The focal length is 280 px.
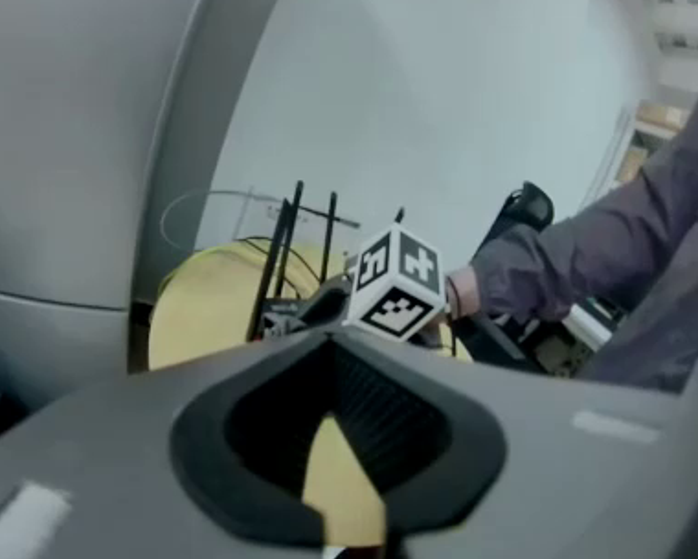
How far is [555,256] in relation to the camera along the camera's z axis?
9.72 inches

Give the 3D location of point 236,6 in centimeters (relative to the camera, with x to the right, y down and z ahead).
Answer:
(-27.4, -65.8, 43.2)

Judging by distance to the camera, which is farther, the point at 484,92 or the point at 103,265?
the point at 484,92

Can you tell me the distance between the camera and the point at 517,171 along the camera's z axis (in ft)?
2.71

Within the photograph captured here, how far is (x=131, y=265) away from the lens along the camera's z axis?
0.30 metres

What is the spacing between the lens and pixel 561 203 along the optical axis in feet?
4.22

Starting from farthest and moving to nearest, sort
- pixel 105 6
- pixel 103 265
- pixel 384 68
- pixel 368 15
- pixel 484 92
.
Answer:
pixel 484 92
pixel 384 68
pixel 368 15
pixel 103 265
pixel 105 6

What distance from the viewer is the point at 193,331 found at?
34.7 centimetres

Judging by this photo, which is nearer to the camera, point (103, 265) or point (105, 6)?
point (105, 6)

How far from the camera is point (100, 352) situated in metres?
0.36

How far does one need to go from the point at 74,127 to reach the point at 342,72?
51.5 centimetres

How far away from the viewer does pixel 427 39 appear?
479 mm

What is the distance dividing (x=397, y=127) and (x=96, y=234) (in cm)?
64.1

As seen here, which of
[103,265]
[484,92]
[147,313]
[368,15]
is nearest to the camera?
[103,265]

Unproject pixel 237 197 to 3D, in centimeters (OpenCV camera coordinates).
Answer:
(-26.3, -18.6, 59.9)

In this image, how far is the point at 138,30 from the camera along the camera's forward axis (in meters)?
0.14

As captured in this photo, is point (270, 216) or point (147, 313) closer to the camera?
point (270, 216)

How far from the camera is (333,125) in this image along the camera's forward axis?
1.831 ft

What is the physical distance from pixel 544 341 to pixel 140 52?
2.37 meters

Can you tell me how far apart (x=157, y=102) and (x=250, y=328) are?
290 millimetres

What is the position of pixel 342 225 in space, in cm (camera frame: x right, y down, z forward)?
(-1.6, -14.2, 72.3)

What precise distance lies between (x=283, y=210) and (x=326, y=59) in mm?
417

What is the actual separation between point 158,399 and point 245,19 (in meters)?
0.81
